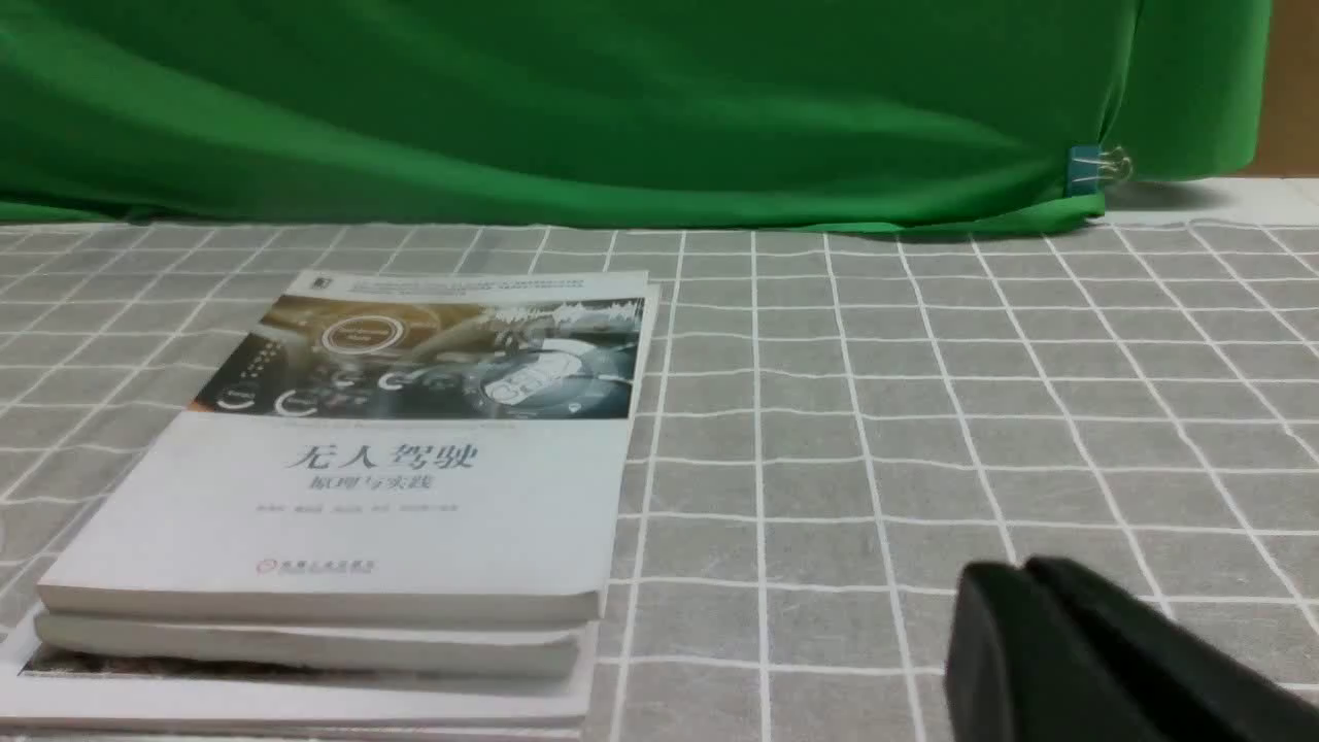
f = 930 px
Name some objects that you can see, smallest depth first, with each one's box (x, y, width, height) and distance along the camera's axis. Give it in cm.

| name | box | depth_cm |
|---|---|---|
| white paperback book | [35, 612, 550, 65] | 9.8 |
| white paperback book | [0, 609, 597, 132] | 32.0 |
| white paperback book | [38, 272, 620, 356] | 38.5 |
| blue binder clip | [1064, 145, 70, 52] | 60.5 |
| green cloth | [0, 0, 1154, 232] | 61.1 |

